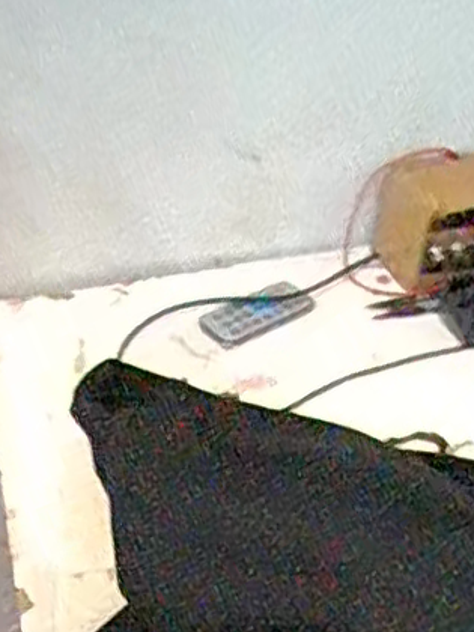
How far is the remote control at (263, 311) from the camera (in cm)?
64.6
